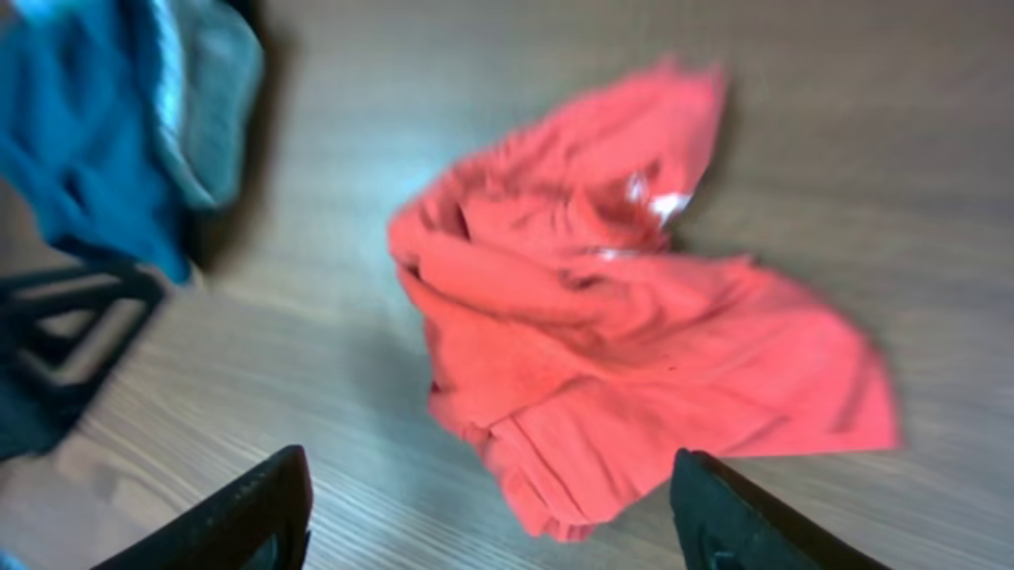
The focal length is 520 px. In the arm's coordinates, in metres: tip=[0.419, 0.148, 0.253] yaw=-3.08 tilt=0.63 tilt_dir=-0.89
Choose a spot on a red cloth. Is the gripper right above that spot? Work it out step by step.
Red cloth: at (625, 350)
Spot straight below the gripper: (650, 370)
Offset right in the image ≈ -0.014 m
Offset up in the image ≈ 0.011 m
Image right, in the arm's axes = (cos(yaw), sin(yaw)) = (cos(-3.08), sin(-3.08)) = (-0.998, -0.062)
Image up, in the arm's axes = (-sin(yaw), cos(yaw)) = (0.062, -0.998)
Move = offset right * image right + offset up * image up = -0.014 * (-0.998, -0.062) + 0.011 * (0.062, -0.998) = (0.015, -0.010) m
New position = tip + move = (0.419, 0.148) + (0.015, -0.010) = (0.434, 0.138) m
Length of the move = sqrt(0.015^2 + (-0.010)^2) = 0.018 m
Lined up (within 0.02 m)? 0.018 < 0.02, so yes
